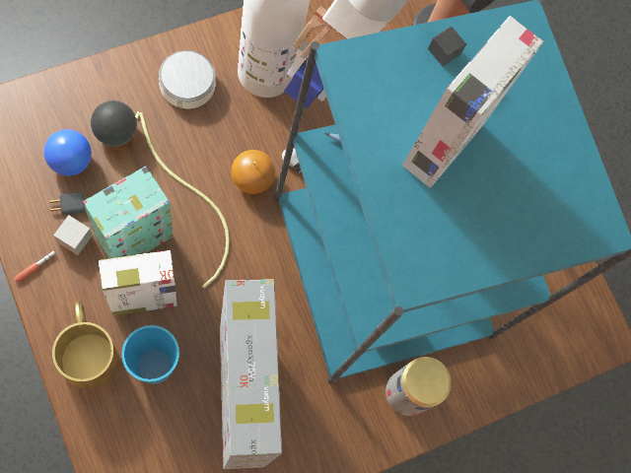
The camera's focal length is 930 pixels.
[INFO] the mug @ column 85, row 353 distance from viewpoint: 1.30 meters.
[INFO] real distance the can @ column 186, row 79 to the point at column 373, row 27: 0.36 meters.
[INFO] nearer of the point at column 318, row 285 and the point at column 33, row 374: The point at column 318, row 285.
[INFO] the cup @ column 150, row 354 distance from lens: 1.31 meters.
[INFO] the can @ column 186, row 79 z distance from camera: 1.40 meters.
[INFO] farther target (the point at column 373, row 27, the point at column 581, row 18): The point at column 581, row 18.
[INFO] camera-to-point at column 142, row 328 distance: 1.22 meters.
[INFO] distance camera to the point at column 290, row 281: 1.37 meters.
